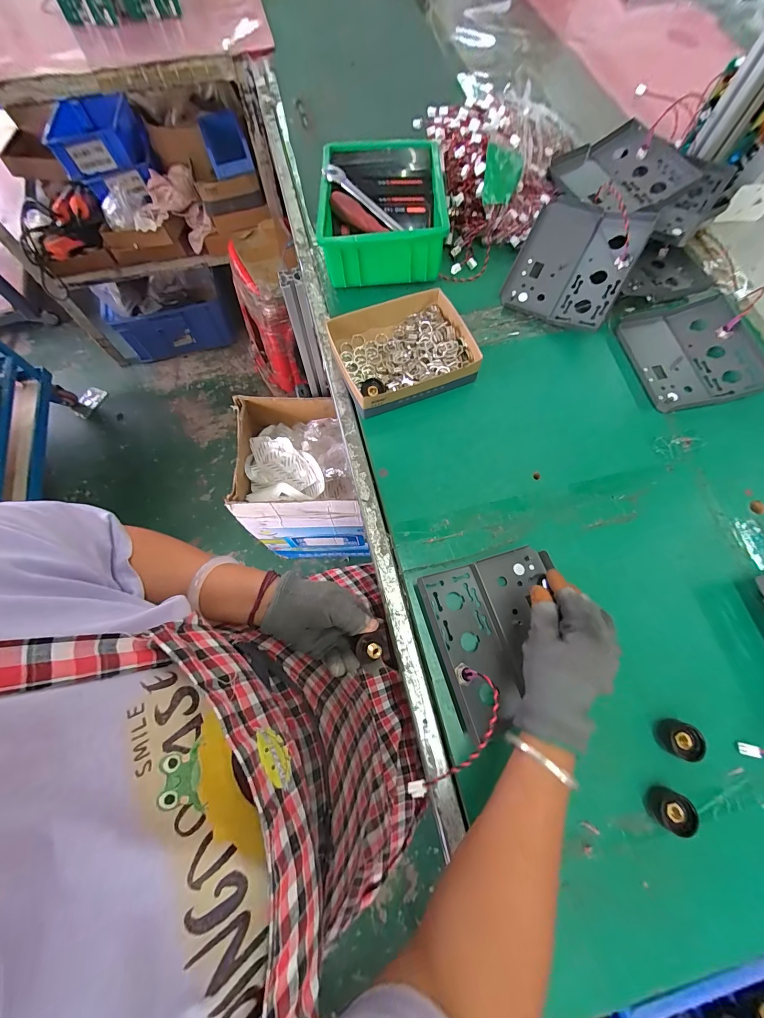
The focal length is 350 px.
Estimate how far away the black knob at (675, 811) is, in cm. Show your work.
Edge pixels: (644, 794), (698, 827)
Actual span ≈ 5.6 cm
Span in the image = √((698 - 644)² + (827 - 794)²) = 63 px
Distance = focal length × actual span / span in the image = 350 × 5.6 / 63 = 31.1 cm
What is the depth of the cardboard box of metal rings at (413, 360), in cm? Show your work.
Edge pixels: (339, 370), (467, 325)
Actual span ≈ 18.6 cm
Span in the image = √((467 - 339)² + (370 - 325)²) = 136 px
Distance = focal length × actual span / span in the image = 350 × 18.6 / 136 = 47.9 cm
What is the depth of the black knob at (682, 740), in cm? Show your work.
Edge pixels: (652, 727), (706, 749)
Actual span ≈ 5.4 cm
Span in the image = √((706 - 652)² + (749 - 727)²) = 58 px
Distance = focal length × actual span / span in the image = 350 × 5.4 / 58 = 32.6 cm
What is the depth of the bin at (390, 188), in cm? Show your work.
Edge pixels: (382, 141), (382, 286)
Actual span ≈ 22.4 cm
Span in the image = 286 - 141 = 145 px
Distance = focal length × actual span / span in the image = 350 × 22.4 / 145 = 54.1 cm
